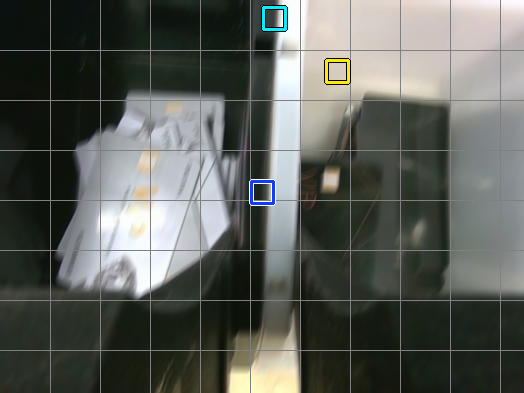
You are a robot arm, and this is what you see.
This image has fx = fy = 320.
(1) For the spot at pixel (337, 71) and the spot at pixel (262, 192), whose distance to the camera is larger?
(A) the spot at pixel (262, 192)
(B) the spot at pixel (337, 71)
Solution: (B)
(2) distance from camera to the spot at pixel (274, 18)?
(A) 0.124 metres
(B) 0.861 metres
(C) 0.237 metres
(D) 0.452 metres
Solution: (A)
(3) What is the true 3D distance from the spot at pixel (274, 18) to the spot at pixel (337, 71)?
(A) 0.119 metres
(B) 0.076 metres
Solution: (B)
